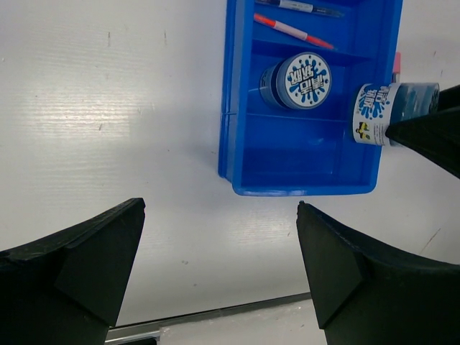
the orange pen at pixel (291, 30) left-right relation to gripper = right
